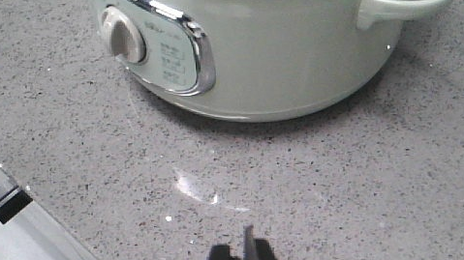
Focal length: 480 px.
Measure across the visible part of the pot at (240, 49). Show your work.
True span ≈ 21.1 cm
Edge pixels: (96, 25), (401, 25)
Span in pixels = 401 - 96 = 305 px
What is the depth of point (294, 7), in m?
0.266
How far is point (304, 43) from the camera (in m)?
0.290
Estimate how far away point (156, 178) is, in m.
0.352
